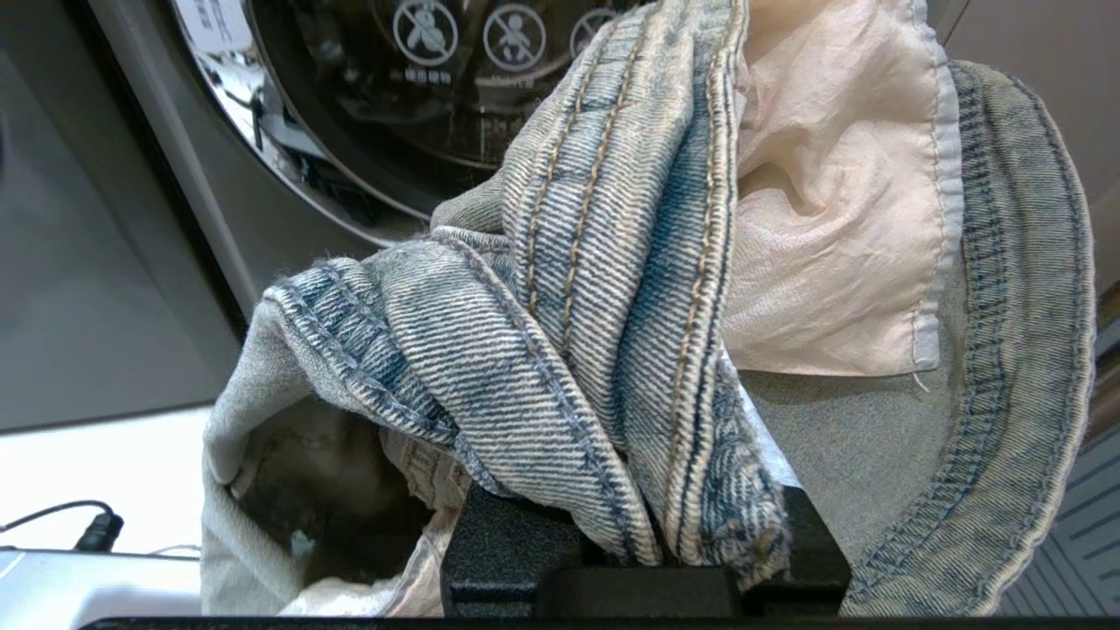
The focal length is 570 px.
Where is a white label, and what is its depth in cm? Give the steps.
Location: (223, 40)
Edge pixels: (185, 26), (248, 26)
Size in pixels = 248 - 185 = 63 px
True size ≈ 4.9 cm
Distance from the camera = focal length · true size / size in pixels = 570 · 4.9 / 63 = 44.3 cm
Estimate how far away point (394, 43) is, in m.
0.47
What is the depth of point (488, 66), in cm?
49.4
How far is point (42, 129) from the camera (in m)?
0.51
